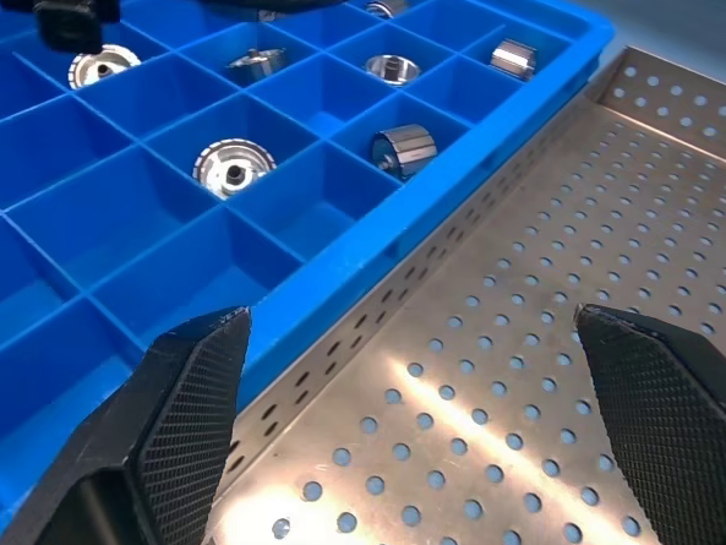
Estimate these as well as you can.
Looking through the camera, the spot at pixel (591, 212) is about 28.4 centimeters away.
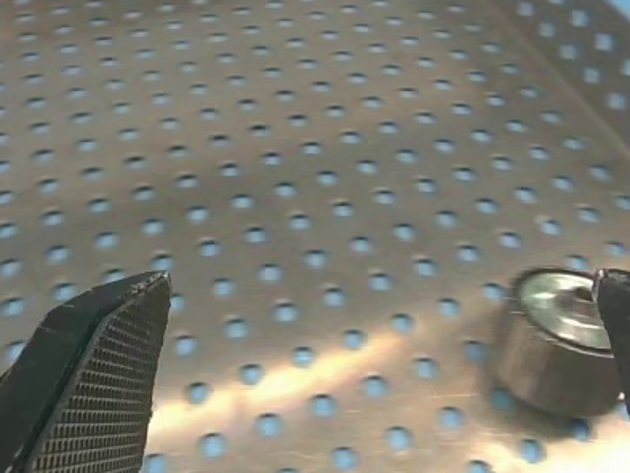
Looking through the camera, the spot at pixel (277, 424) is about 19.2 centimeters away.
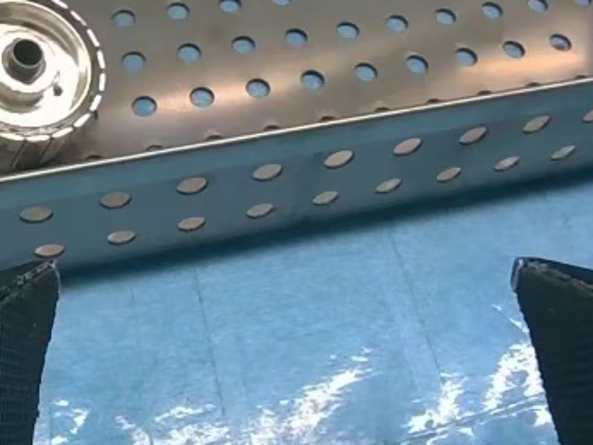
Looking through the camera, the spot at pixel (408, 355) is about 17.6 centimeters away.
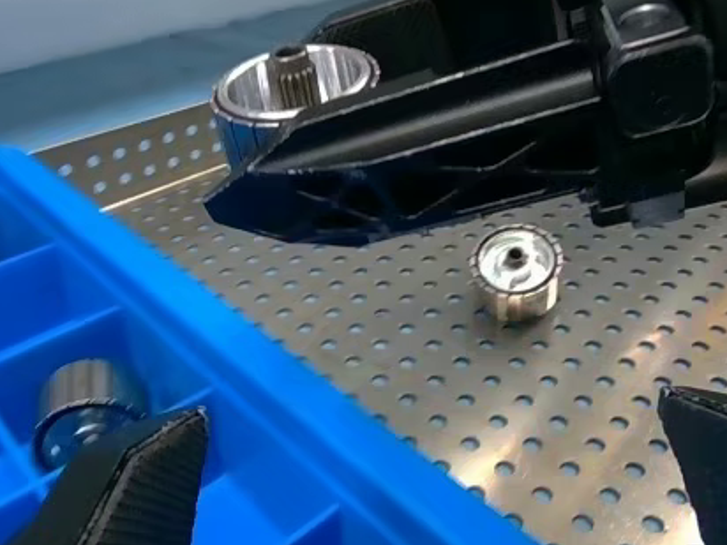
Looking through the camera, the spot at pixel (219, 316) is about 21.8 centimeters away.
